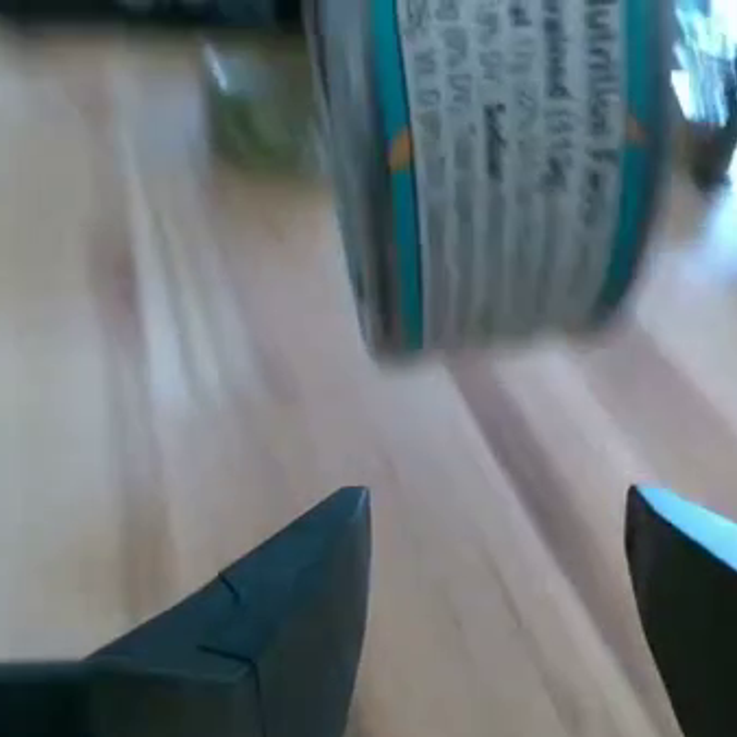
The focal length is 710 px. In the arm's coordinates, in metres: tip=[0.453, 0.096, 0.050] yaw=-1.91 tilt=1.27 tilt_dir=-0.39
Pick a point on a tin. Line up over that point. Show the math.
Tin: at (493, 175)
Going straight down, the gripper lands at: (450, 703)
Offset right in the picture ≈ -0.011 m (measured parallel to the ground, though from here the point appears right of the landing spot)
Offset up in the picture ≈ 0.008 m
Picture right, in the arm's axes = (cos(yaw), sin(yaw)) = (cos(-1.91), sin(-1.91)) = (-0.333, -0.943)
Picture up, in the arm's axes = (-sin(yaw), cos(yaw)) = (0.943, -0.333)
Move = offset right * picture right + offset up * picture up = -0.011 * (-0.333, -0.943) + 0.008 * (0.943, -0.333) = (0.011, 0.008) m
Goal = tip + move = (0.453, 0.096) + (0.011, 0.008) = (0.464, 0.104) m
Length of the move = sqrt(0.011^2 + 0.008^2) = 0.014 m
Already lined up (within 0.02 m)? 0.014 < 0.02, so yes
